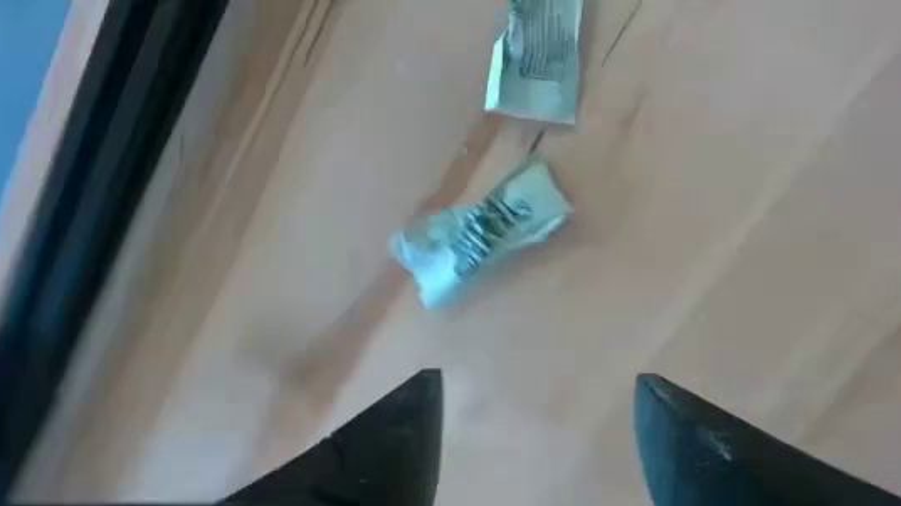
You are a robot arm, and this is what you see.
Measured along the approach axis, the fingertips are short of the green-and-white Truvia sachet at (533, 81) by 89 mm.
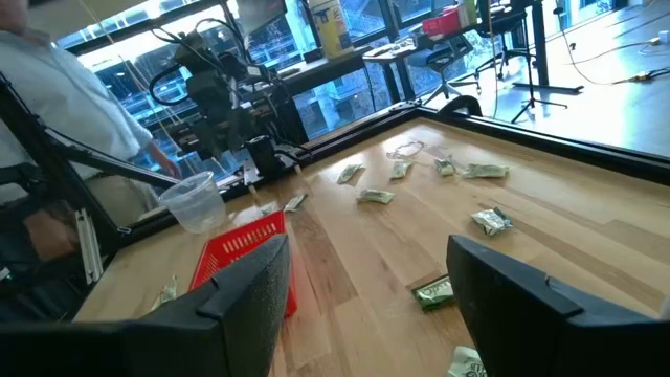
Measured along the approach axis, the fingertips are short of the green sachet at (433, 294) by 159 mm.
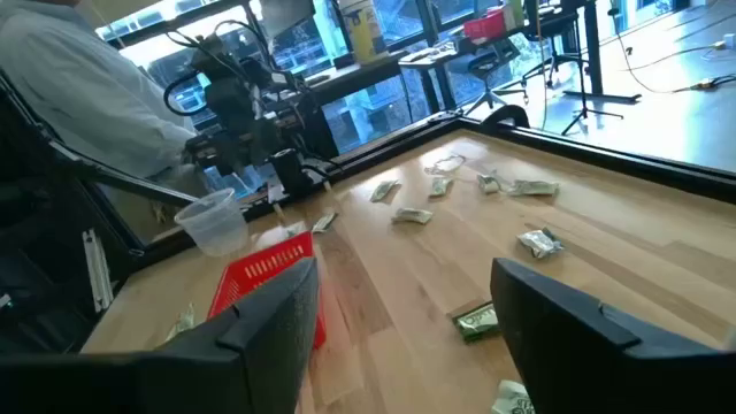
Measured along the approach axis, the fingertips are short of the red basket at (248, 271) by 299 mm.
